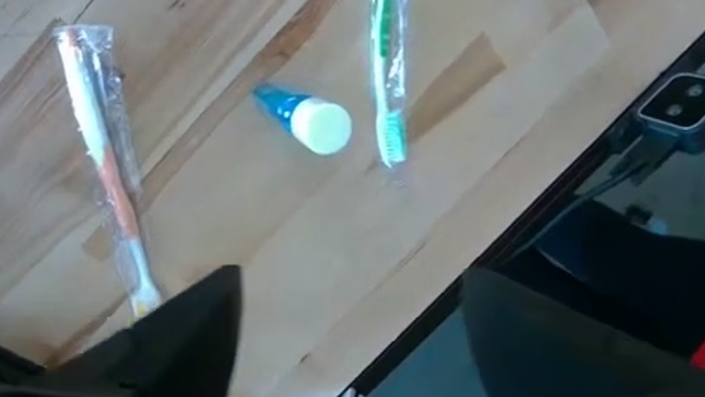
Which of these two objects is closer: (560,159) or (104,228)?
(104,228)

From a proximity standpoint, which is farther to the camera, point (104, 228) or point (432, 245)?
point (432, 245)

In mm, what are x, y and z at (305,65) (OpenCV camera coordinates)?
(-28, -79, 290)

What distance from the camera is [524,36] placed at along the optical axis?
1.100ft

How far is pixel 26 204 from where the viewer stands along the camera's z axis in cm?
25.9

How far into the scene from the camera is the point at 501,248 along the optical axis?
15.49 inches

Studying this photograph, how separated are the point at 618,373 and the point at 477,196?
0.31 metres

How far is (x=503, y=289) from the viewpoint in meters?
0.09

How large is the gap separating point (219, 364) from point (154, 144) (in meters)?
0.22

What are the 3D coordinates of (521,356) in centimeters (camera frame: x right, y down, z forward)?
(2.7, 2.6, 8.3)

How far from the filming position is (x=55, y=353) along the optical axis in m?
0.29

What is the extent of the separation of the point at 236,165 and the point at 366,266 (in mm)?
122

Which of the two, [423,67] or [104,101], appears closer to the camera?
[104,101]

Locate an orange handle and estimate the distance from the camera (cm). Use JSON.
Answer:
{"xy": [107, 165], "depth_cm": 26.3}

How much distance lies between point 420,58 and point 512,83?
0.239 ft

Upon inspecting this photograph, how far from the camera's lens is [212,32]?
26.5 centimetres

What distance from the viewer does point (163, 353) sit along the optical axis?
0.06 m

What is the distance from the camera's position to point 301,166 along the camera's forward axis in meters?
0.31
